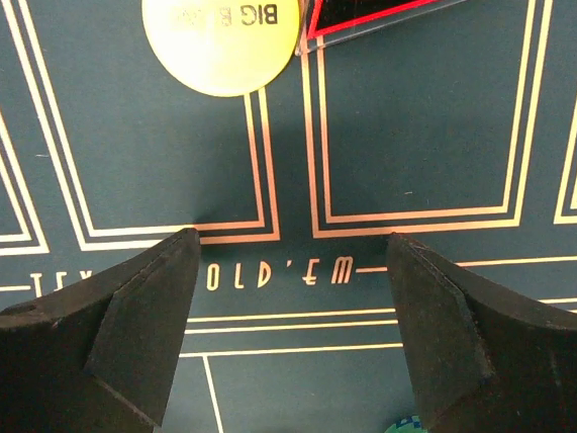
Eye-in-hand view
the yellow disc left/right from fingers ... 0.9 in left
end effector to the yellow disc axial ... 1.5 in
